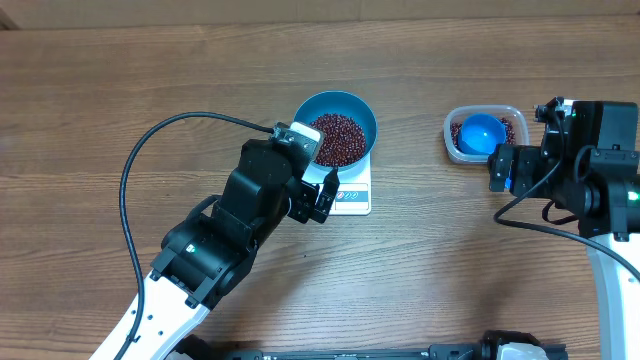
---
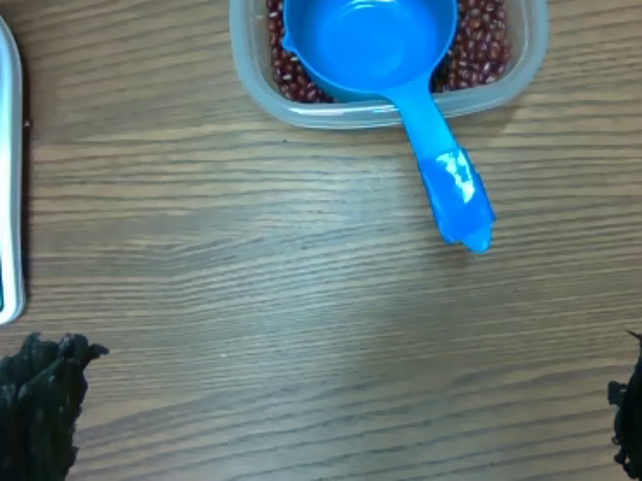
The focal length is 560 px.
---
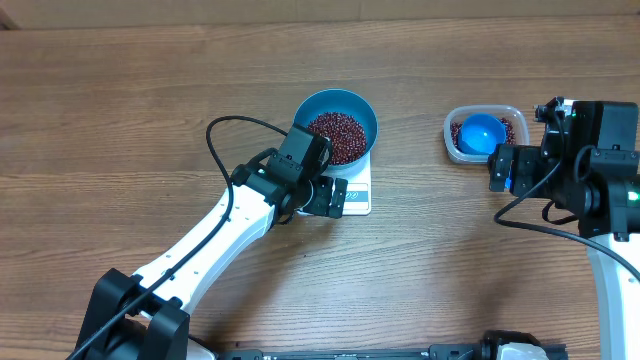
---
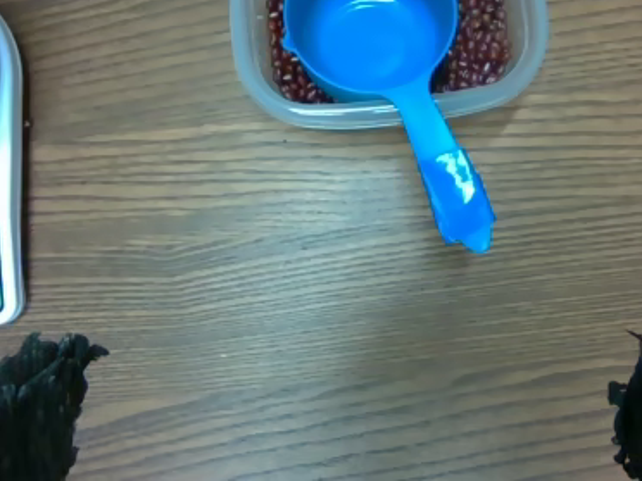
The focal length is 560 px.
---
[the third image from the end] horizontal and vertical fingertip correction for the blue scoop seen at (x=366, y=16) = 0.002 m right and 0.016 m up
